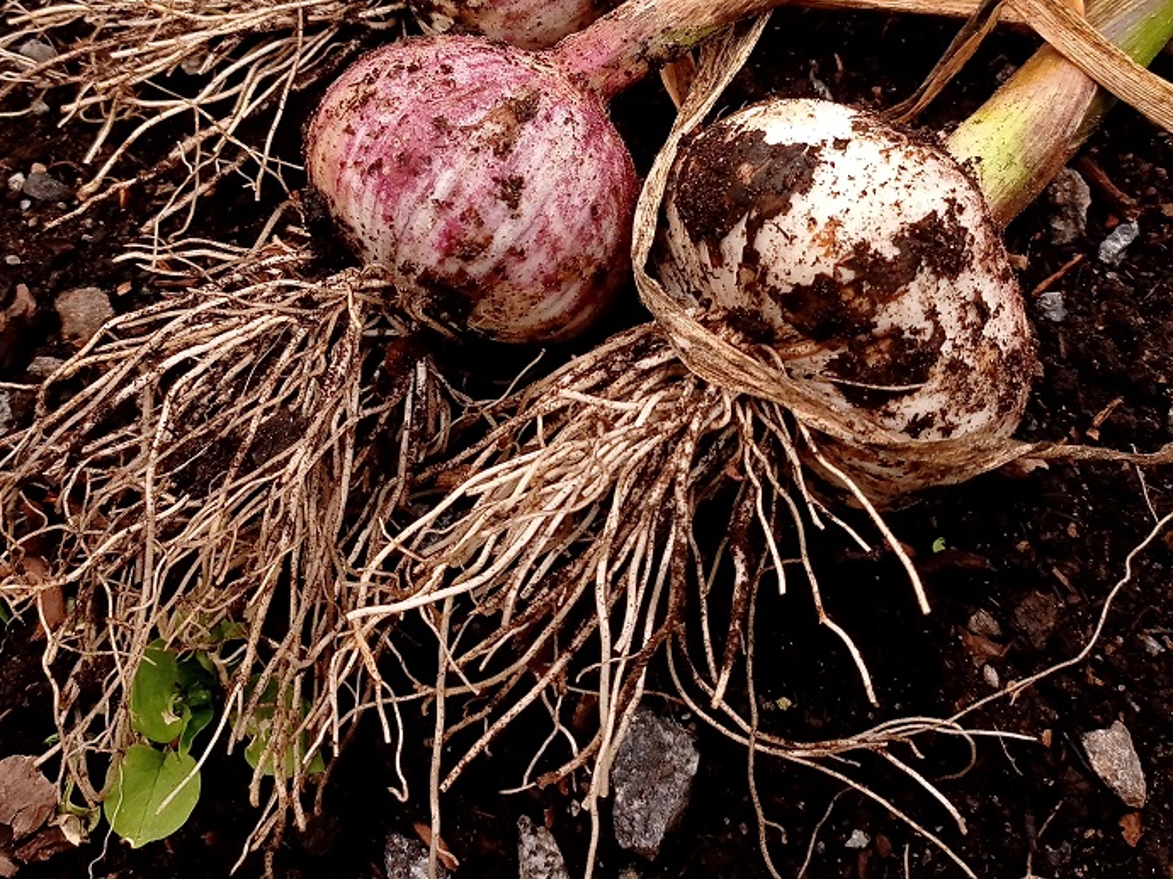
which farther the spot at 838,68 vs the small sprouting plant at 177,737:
the spot at 838,68
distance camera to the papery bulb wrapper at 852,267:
0.214 m
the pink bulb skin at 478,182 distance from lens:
0.224 m
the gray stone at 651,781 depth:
0.234 m
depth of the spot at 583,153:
0.231 m
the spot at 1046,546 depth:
0.250 m
